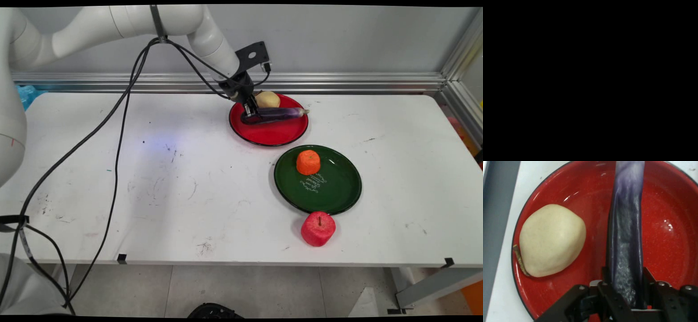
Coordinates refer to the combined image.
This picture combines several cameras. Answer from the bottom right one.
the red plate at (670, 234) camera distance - 255 mm
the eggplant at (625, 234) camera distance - 175 mm
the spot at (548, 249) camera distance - 219 mm
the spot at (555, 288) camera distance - 268 mm
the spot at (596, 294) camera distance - 134 mm
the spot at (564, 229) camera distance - 220 mm
